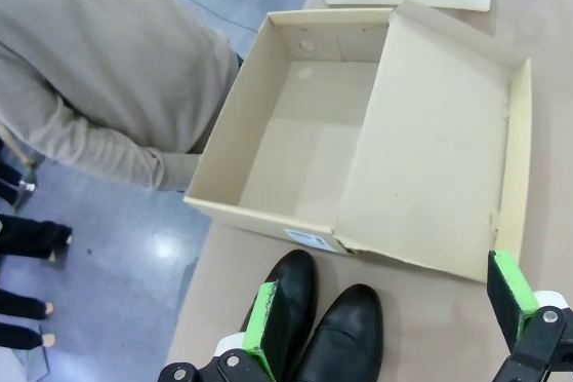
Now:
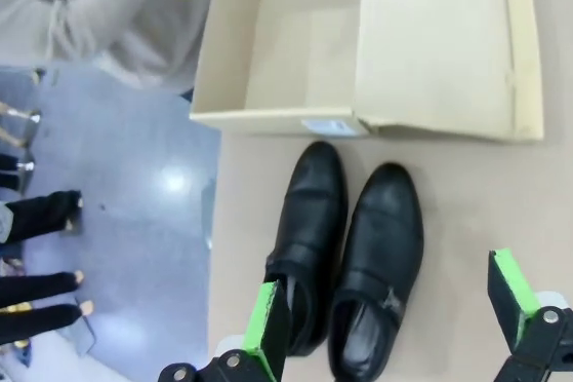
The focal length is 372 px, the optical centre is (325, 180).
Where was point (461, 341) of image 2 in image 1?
out of view
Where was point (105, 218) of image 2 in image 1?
[88, 262]
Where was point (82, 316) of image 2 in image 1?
[41, 346]
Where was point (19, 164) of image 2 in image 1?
[22, 182]
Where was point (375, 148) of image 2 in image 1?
[352, 268]
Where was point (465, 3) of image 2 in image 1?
[464, 141]
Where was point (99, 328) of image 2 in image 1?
[55, 362]
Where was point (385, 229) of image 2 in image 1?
[343, 348]
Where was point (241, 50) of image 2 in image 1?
[247, 147]
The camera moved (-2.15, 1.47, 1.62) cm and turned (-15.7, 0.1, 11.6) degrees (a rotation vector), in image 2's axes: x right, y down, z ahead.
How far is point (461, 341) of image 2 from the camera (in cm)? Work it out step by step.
Same point in image 1: out of view, so can't triangulate
Depth by eye ~ 42.1 cm
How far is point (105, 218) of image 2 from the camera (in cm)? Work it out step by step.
Same point in image 1: (88, 262)
Lens distortion: too large to triangulate
Depth by eye ~ 191.4 cm
